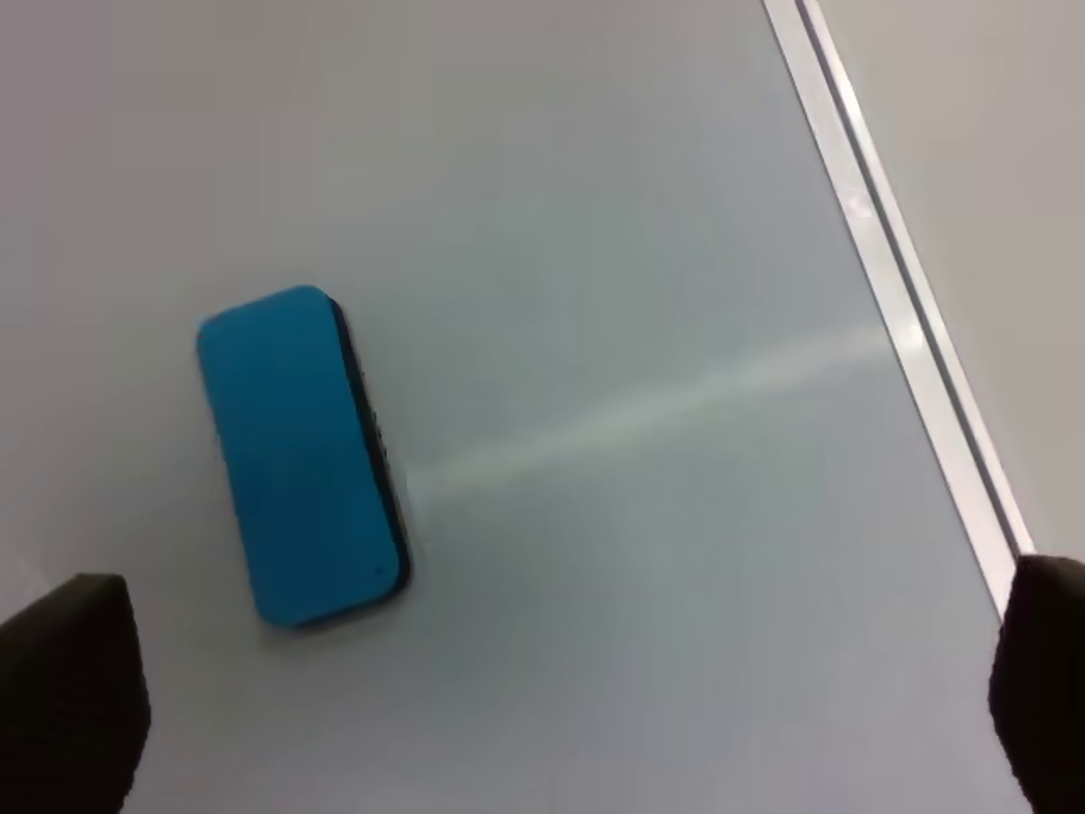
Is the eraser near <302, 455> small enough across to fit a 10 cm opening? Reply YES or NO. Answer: YES
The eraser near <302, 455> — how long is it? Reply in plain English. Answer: Judging from the image, the eraser near <302, 455> is about 12.5 cm long.
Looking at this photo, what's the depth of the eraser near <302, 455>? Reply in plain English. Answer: The depth of the eraser near <302, 455> is 36.8 cm.
